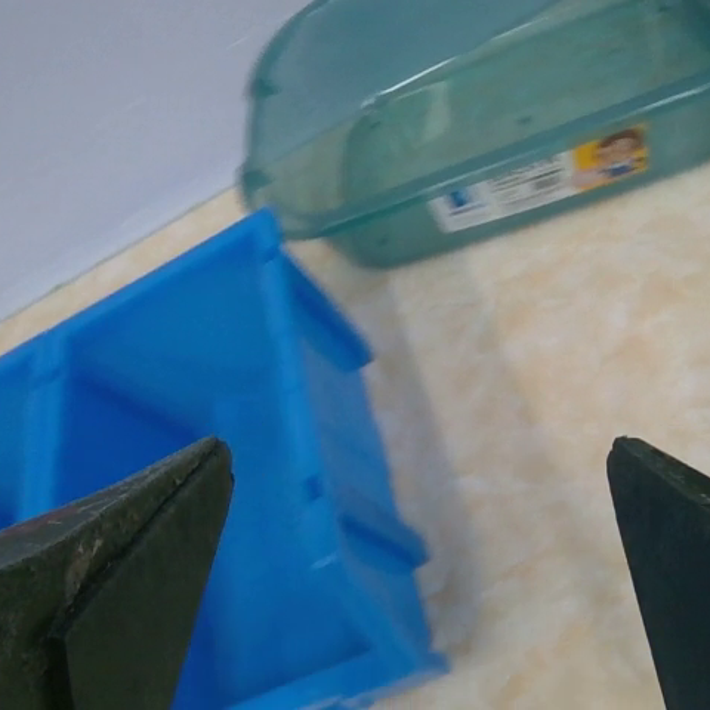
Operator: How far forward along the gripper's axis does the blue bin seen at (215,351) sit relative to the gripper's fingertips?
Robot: 18.3 centimetres
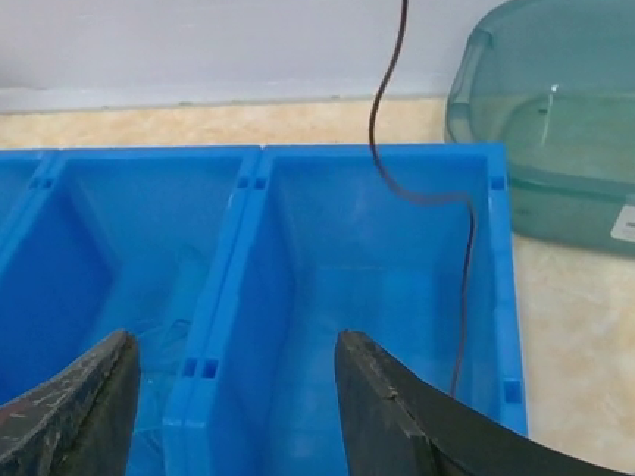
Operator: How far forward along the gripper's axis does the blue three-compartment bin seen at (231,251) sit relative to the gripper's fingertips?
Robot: 15.6 centimetres
